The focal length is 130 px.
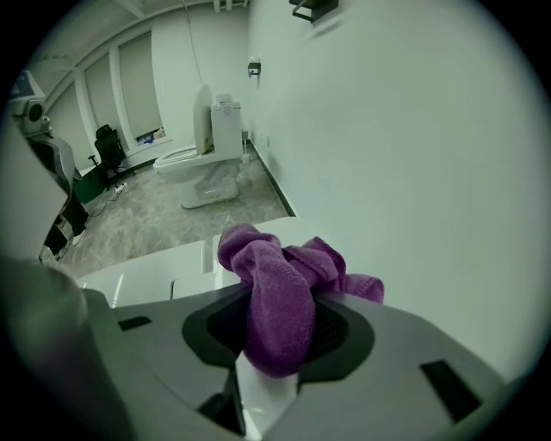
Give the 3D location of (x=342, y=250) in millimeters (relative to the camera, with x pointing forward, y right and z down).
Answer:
(440, 233, 105)

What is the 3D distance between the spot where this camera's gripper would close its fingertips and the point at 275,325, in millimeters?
42

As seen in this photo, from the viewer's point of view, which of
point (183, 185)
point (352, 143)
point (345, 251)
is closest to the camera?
point (352, 143)

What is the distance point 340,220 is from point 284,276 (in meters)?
0.41

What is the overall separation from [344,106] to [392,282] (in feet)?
1.58

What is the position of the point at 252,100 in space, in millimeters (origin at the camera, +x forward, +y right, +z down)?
(1360, -336, -1614)

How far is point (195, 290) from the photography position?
12.3 cm

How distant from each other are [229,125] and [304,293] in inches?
33.80

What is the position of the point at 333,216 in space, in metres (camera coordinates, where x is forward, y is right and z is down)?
(0.456, 0.204, -0.016)

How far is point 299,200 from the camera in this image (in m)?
0.74

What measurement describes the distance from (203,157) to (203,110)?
275 millimetres

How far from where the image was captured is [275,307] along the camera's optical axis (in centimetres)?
7.0

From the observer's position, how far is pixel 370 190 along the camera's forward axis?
0.28 metres

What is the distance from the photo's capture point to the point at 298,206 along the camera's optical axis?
761 millimetres

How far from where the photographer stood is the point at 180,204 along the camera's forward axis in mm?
1005

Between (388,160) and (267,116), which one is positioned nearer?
(388,160)

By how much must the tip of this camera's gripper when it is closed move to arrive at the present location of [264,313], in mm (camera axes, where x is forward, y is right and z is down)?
(-37, -1, 3)

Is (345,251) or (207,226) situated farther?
(207,226)

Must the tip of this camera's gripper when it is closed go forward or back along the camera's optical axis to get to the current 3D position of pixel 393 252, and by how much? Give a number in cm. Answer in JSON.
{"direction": "forward", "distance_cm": 13.6}

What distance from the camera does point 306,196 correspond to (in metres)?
0.63

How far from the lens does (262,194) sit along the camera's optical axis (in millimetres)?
1116

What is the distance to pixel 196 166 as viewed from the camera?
0.76 metres

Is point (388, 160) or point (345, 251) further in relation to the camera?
point (345, 251)

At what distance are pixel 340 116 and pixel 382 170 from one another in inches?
8.13

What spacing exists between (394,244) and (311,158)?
0.44 m

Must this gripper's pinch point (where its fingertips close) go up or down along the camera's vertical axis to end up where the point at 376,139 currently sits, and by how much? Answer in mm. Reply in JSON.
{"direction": "up", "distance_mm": 239}

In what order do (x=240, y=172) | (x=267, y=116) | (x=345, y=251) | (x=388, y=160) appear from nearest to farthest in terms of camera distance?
(x=388, y=160)
(x=345, y=251)
(x=267, y=116)
(x=240, y=172)
